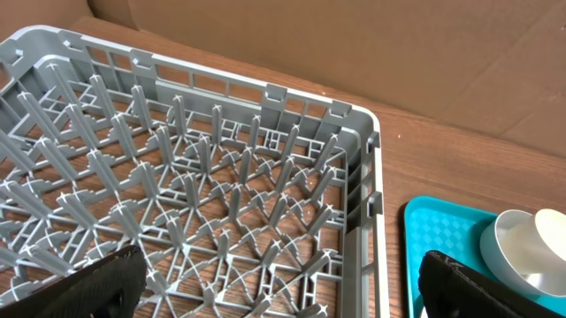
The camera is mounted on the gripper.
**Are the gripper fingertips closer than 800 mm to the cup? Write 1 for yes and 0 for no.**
1

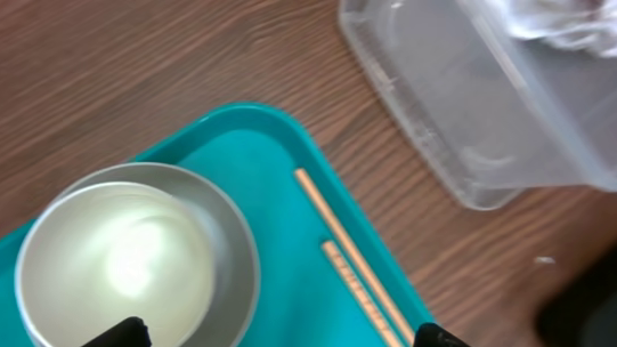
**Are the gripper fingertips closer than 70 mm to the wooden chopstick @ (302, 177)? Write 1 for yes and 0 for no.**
0

